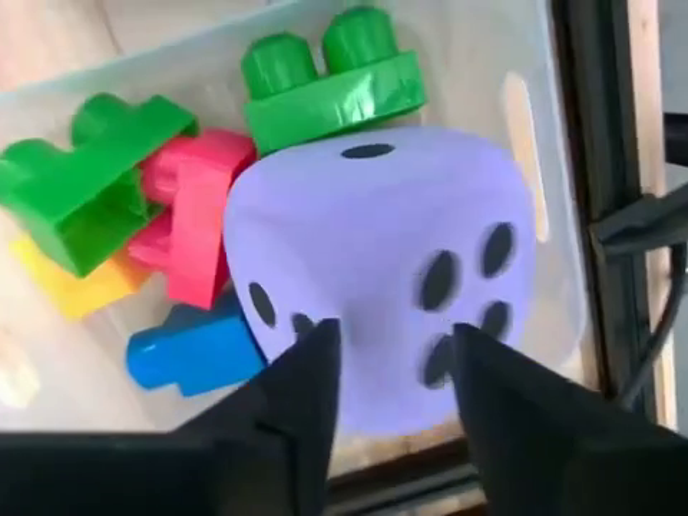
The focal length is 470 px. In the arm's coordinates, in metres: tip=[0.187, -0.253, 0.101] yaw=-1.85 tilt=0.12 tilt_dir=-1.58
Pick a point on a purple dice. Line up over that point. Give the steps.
Purple dice: at (374, 273)
Where the gripper would land: (393, 326)
Error right in the picture ≈ -0.004 m
Error up in the picture ≈ 0.014 m
Picture right, in the arm's axes = (cos(yaw), sin(yaw)) = (cos(-1.85), sin(-1.85)) = (-0.276, -0.961)
Picture up, in the arm's axes = (-sin(yaw), cos(yaw)) = (0.961, -0.276)
Move = error right * picture right + error up * picture up = -0.004 * (-0.276, -0.961) + 0.014 * (0.961, -0.276) = (0.015, 0.000) m
New position = tip + move = (0.187, -0.253) + (0.015, 0.000) = (0.202, -0.253) m
Distance to move = sqrt(0.015^2 + 0.000^2) = 0.015 m
Lined up to begin with (within 0.02 m)? 0.015 < 0.02, so yes
